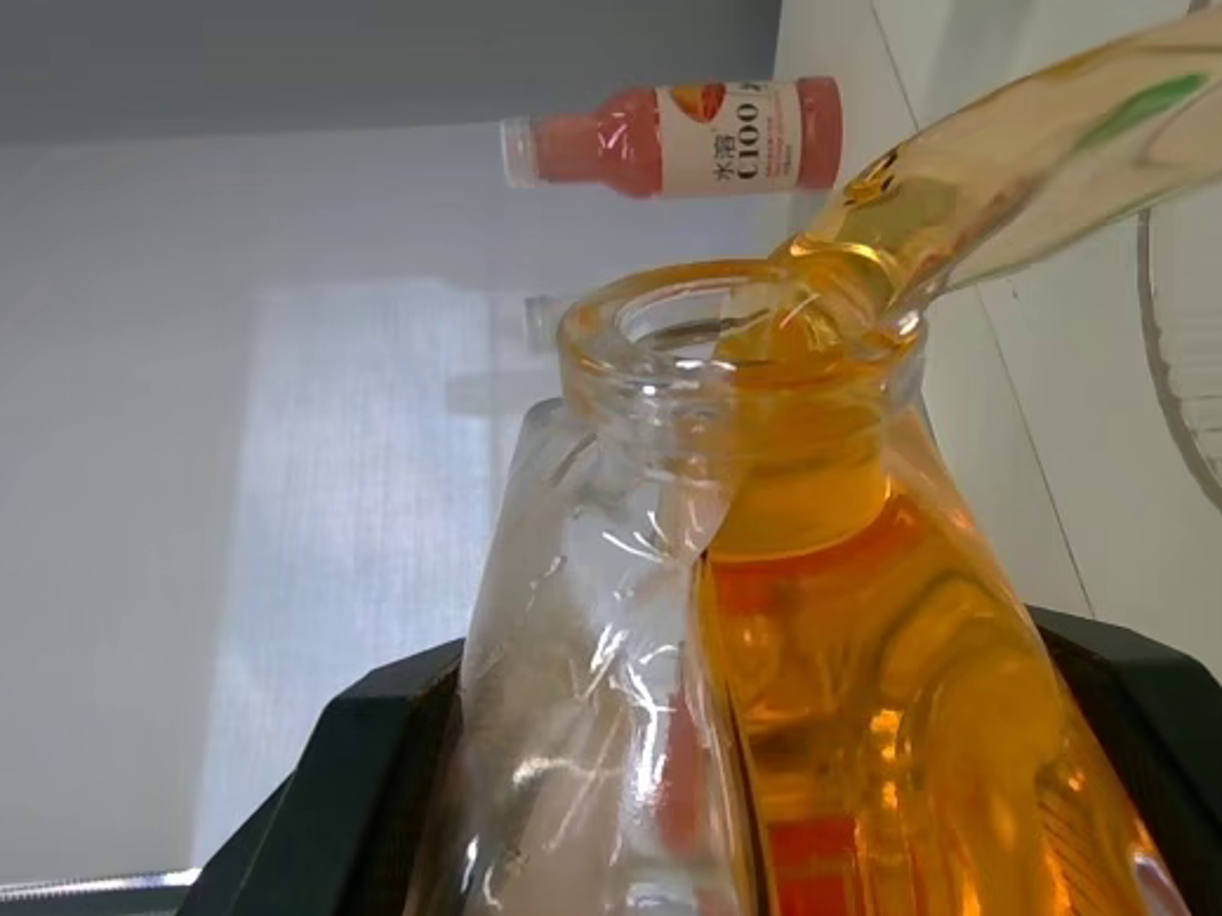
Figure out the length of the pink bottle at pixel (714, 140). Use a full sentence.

Based on the photo, the length of the pink bottle at pixel (714, 140) is estimated at 195 millimeters.

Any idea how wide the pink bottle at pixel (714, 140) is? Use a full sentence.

The breadth of the pink bottle at pixel (714, 140) is about 60 millimeters.

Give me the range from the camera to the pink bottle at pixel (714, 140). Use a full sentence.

From where the picture was taken, the pink bottle at pixel (714, 140) is about 526 millimeters away.

